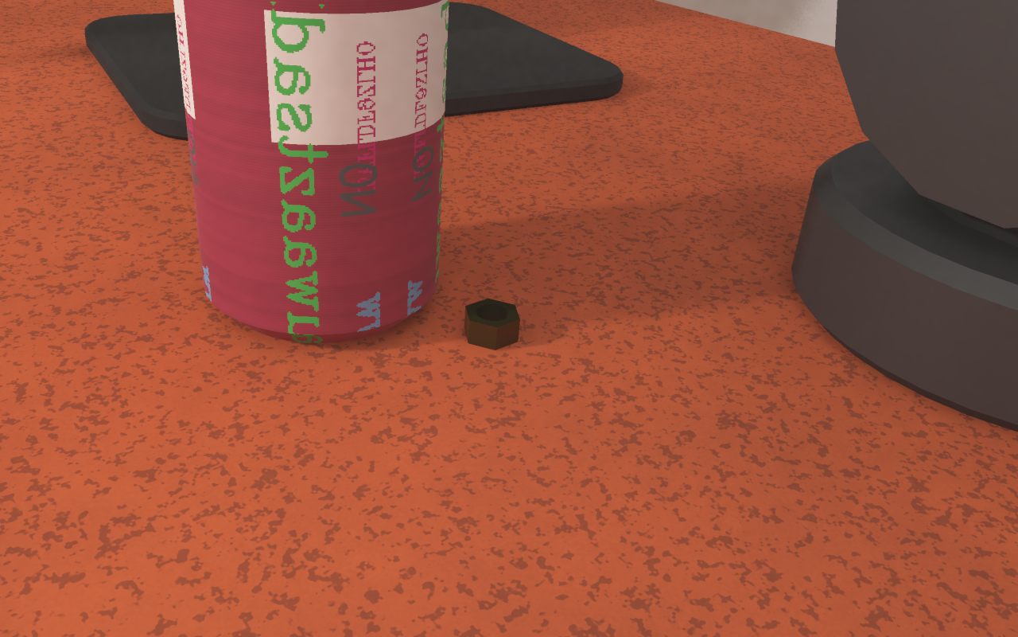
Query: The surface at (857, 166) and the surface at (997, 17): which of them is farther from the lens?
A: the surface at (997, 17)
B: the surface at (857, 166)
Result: B
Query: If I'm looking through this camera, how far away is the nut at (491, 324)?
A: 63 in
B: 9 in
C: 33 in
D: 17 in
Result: B
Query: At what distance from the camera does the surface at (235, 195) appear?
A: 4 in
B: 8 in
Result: B
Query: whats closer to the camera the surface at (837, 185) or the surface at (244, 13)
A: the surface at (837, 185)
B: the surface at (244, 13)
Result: B
